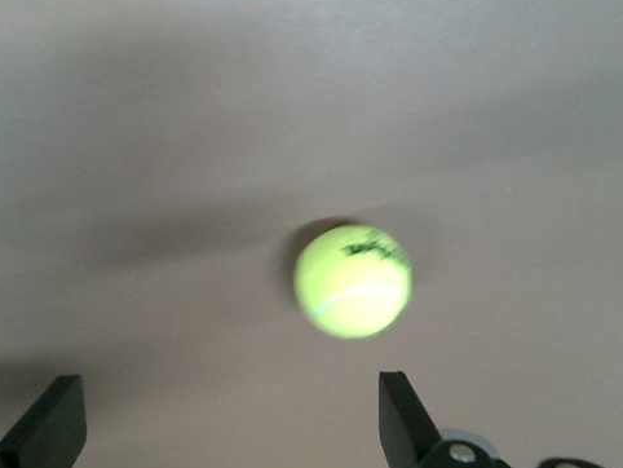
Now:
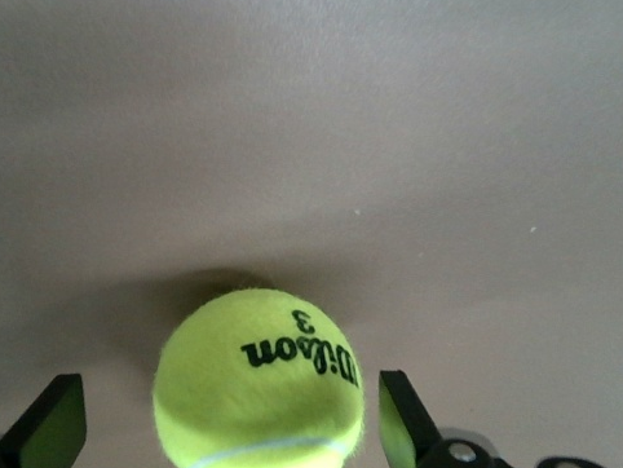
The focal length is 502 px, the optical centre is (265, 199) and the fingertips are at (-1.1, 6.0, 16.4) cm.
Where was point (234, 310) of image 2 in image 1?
[340, 232]
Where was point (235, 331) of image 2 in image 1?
[339, 241]
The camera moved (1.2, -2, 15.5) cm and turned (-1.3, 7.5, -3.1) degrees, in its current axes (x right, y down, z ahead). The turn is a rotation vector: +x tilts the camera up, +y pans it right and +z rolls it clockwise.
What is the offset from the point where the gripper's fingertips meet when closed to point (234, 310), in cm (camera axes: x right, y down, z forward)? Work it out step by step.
Same point in image 1: (340, 232)
Lens distortion: small
Corrected for the turn = (340, 232) rotated by (1.3, -7.5, 3.1) degrees = (272, 222)
Shift in y = 222 − 310 = -88 px
Pixels from centre = 222 − 199 = 23 px
Depth = (focal length × move down − pixels from centre × move ahead) ÷ shift = (502 × (-2) − 23 × 15.5) ÷ (-88) = (-1004 − 356.5) ÷ (-88) = -1360.5 ÷ (-88) = 15.5 cm
Right of the camera = (x − centre x) × depth ÷ focal length = (234 − 265) × 15.5 ÷ 502 = -1.0 cm
Down from the camera = (y − centre y) × depth ÷ focal length = (310 − 199) × 15.5 ÷ 502 = 3.4 cm
From the fingertips = (right, down, depth) − fingertips = (-1.0, 3.4, 15.5) − (-1.1, 6.0, 16.4) = (0.1, -2.6, -0.9) cm
Between the fingers? no
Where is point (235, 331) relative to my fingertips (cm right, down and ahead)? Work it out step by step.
Same point in image 1: (339, 241)
Lens distortion: small
Corrected for the turn = (339, 241) rotated by (1.3, -7.5, 3.1) degrees = (271, 231)
Shift in y = 231 − 331 = -100 px
Pixels from centre = 231 − 199 = 32 px
Depth = (focal length × move down − pixels from centre × move ahead) ÷ shift = (502 × (-2) − 32 × 15.5) ÷ (-100) = (-1004 − 496) ÷ (-100) = -1500 ÷ (-100) = 15.0 cm
Right of the camera = (x − centre x) × depth ÷ focal length = (235 − 265) × 15.0 ÷ 502 = -0.9 cm
Down from the camera = (y − centre y) × depth ÷ focal length = (331 − 199) × 15.0 ÷ 502 = 3.9 cm
From the fingertips = (right, down, depth) − fingertips = (-0.9, 3.9, 15.0) − (-1.1, 6.0, 16.4) = (0.2, -2.1, -1.4) cm
Between the fingers? no
